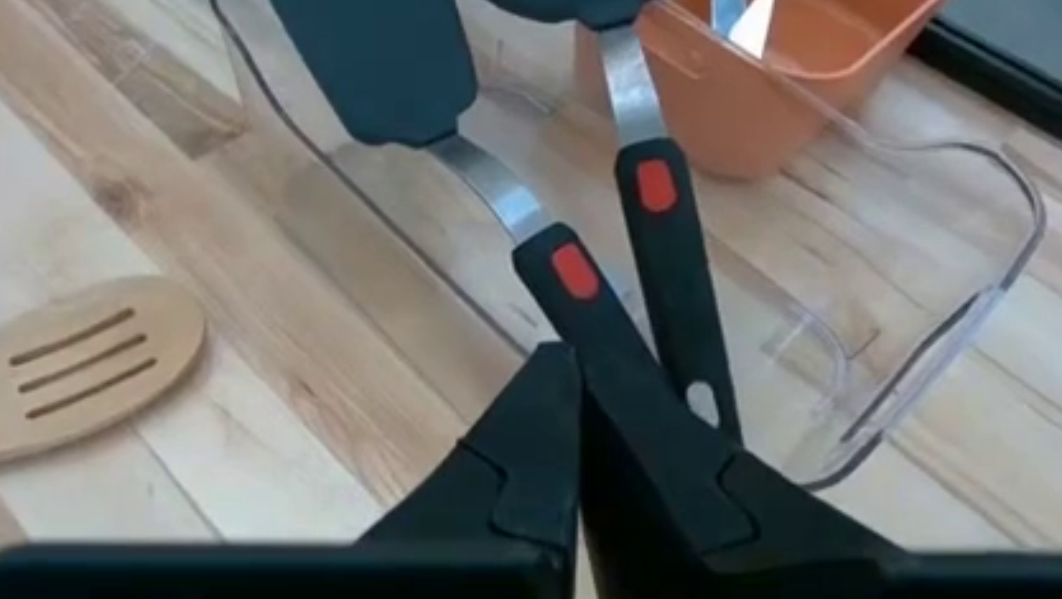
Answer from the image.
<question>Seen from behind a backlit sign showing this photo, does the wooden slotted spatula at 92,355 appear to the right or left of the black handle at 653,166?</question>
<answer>right</answer>
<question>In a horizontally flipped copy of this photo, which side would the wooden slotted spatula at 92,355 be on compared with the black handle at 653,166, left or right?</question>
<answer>right</answer>
